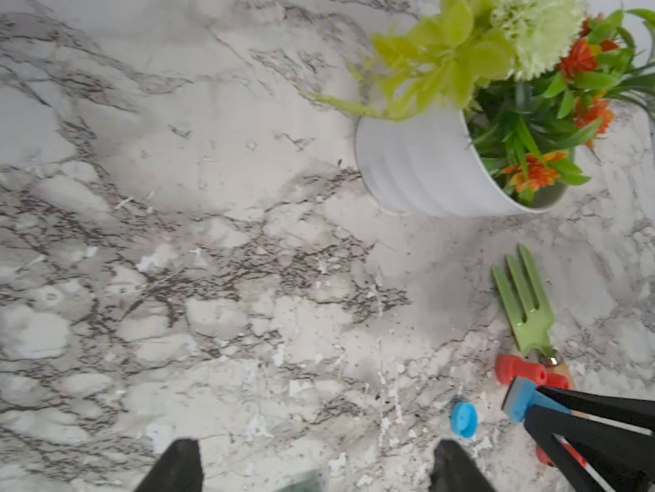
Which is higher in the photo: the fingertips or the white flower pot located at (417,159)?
The white flower pot located at (417,159)

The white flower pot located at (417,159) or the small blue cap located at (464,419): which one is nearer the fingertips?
The white flower pot

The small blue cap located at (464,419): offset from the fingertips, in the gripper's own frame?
Right 13.0 cm, down 22.2 cm, forward 18.9 cm

